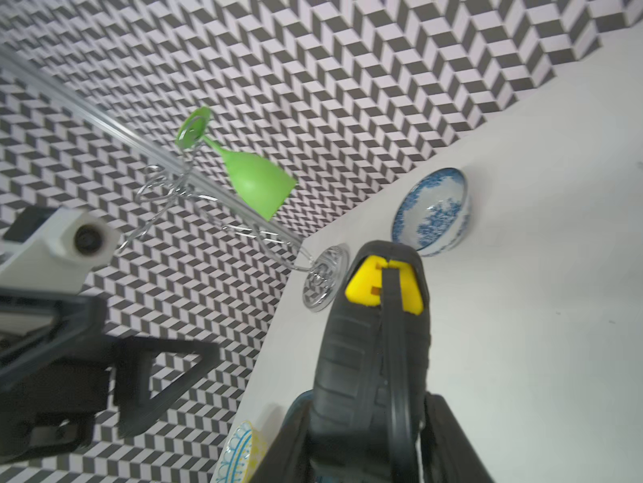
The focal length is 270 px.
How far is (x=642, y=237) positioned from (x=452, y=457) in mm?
253

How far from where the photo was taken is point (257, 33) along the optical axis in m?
0.428

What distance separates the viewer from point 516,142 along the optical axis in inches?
13.04

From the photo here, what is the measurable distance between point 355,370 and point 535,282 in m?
0.246

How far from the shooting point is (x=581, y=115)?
0.896 feet

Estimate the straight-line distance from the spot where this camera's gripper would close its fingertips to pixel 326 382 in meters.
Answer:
0.032

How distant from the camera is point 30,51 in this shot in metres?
0.621

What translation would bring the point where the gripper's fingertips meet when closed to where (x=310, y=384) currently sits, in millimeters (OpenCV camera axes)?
(-31, 162, 339)

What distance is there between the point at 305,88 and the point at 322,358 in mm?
481

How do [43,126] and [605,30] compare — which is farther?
[43,126]

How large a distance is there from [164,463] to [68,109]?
2.436 feet

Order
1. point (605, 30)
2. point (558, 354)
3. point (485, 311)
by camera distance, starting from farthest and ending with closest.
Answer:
1. point (605, 30)
2. point (485, 311)
3. point (558, 354)

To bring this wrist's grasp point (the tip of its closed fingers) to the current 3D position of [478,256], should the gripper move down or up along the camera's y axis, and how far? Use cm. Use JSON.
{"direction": "up", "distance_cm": 3.8}

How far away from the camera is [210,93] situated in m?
0.542

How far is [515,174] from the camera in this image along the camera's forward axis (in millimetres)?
306

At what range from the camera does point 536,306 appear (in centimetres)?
21.7

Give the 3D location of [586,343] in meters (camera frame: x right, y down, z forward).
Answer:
(0.198, 0.071, 0.177)

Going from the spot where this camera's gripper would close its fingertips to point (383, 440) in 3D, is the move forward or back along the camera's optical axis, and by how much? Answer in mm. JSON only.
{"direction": "back", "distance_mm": 28}

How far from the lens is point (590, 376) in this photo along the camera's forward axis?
16.7 cm

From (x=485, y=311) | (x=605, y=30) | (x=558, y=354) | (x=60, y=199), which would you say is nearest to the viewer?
(x=558, y=354)

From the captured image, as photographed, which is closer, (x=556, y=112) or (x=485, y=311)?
(x=485, y=311)

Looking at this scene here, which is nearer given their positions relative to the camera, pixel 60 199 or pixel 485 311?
pixel 485 311

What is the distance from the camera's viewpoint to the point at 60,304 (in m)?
0.125

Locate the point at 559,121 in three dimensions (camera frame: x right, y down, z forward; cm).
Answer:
(28.1, -13.2, 29.3)

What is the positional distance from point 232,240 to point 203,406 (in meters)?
0.388

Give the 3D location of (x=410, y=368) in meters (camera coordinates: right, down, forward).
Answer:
(0.023, 0.031, 0.066)

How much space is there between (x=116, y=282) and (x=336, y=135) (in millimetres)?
563
